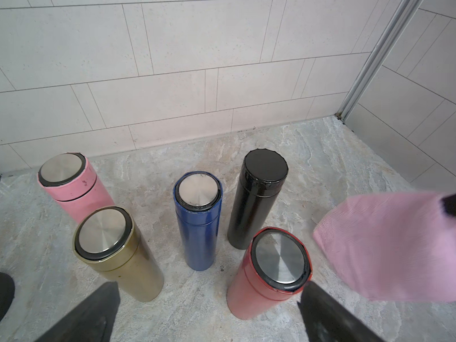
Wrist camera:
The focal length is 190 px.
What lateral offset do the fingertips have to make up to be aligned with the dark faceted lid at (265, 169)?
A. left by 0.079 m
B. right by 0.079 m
B
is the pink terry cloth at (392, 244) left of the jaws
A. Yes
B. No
B
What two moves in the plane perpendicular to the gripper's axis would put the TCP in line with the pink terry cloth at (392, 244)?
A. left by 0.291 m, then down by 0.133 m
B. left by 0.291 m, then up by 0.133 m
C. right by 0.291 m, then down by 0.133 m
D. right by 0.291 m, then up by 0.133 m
C
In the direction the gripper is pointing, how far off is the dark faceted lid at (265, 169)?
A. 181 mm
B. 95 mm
A
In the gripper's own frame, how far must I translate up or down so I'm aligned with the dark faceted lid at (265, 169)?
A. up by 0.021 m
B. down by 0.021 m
B
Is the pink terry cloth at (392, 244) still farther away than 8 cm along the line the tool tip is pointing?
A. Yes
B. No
A
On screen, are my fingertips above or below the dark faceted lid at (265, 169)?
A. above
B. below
B
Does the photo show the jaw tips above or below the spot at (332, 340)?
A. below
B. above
B
